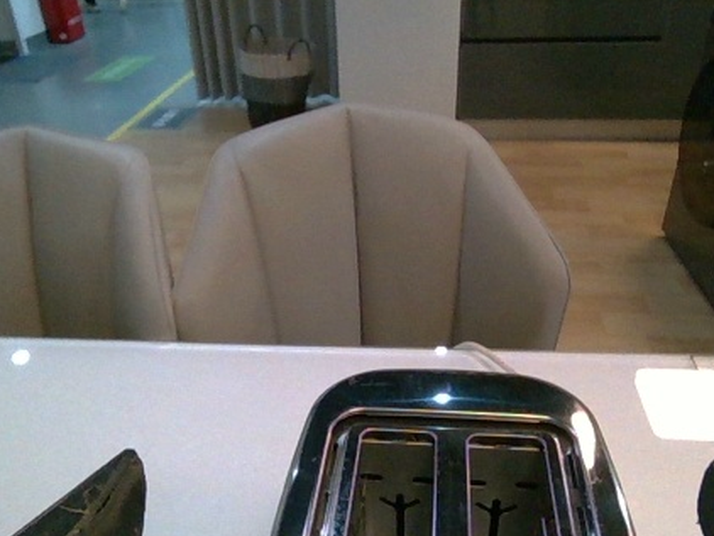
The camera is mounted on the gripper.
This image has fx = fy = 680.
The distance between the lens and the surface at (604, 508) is 11.1 inches.
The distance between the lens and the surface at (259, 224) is 34.3 inches.
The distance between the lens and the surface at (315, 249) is 35.5 inches.
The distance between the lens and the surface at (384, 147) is 35.1 inches.
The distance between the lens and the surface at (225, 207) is 33.1 inches.
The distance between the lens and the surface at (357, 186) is 35.6 inches.
